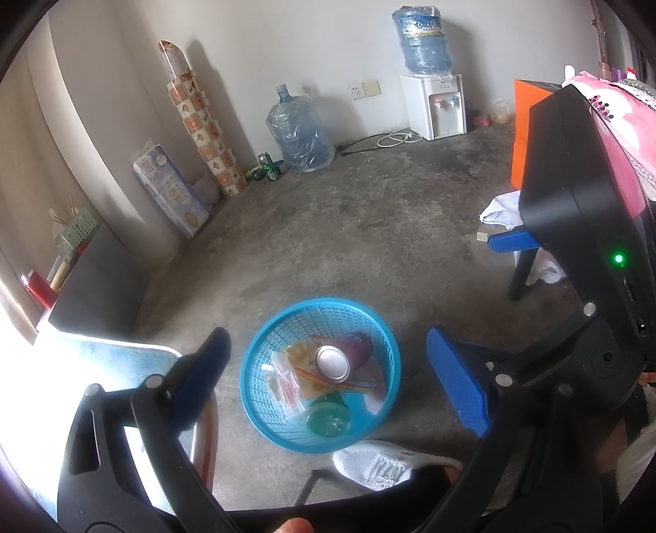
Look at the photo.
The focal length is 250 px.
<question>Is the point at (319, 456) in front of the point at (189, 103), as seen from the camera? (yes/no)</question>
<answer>Yes</answer>
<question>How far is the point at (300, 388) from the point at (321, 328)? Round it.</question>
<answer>14 centimeters</answer>
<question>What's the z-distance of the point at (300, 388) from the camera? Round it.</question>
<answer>32 centimeters</answer>
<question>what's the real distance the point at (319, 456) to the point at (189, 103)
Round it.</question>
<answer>143 centimeters</answer>
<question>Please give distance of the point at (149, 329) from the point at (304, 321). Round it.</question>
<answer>79 centimeters</answer>
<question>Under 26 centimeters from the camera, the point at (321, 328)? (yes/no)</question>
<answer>No</answer>
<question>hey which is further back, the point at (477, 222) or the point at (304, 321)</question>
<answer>The point at (477, 222)</answer>
